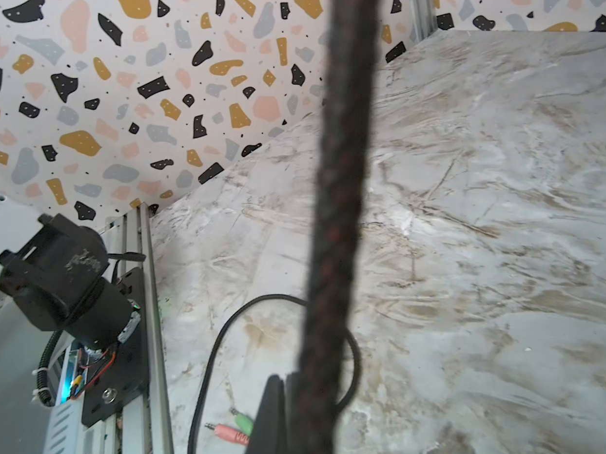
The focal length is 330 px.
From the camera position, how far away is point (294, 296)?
1.140ft

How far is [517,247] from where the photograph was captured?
0.297 m

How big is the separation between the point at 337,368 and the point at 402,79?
641 mm

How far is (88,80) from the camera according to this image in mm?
531

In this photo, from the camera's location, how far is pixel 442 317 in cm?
27.8

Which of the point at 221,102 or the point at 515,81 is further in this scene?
the point at 221,102

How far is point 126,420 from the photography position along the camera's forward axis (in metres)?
0.320

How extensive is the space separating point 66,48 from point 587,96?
740 mm

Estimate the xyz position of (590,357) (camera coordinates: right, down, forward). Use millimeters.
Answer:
(183, 77, 228)

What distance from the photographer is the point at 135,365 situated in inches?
13.73

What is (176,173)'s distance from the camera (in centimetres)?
66.2

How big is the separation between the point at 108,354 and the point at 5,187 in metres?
0.405

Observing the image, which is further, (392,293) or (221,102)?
(221,102)

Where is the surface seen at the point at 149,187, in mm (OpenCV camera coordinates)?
(-316, -76, 652)

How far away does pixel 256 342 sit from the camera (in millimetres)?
326

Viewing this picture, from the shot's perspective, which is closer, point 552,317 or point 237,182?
point 552,317

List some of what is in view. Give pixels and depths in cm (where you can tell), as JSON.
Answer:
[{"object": "black cable", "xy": [338, 177]}, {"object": "pink plug", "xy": [232, 433], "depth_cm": 27.1}]

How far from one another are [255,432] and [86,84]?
0.647m
